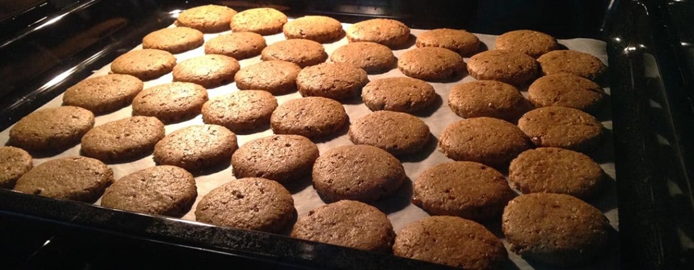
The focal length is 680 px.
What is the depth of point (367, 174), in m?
0.432
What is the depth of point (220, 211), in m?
0.412
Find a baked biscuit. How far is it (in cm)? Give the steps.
Pixel: (347, 226)
Opposite edges: (297, 222), (394, 232)
Size in pixels = sqrt((394 - 297)**2 + (232 - 222)**2) = 98 px
Actual size ~ 5.7 cm
Depth = focal length * actual size / size in pixels = 680 * 5.7 / 98 = 39.6 cm
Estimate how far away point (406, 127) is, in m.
0.479
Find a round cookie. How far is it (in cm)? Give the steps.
Pixel: (555, 229)
Opposite edges: (502, 219), (608, 239)
Size in pixels = sqrt((608 - 502)**2 + (239 - 219)**2) = 108 px
Actual size ~ 6.0 cm
Depth = focal length * actual size / size in pixels = 680 * 6.0 / 108 = 37.8 cm
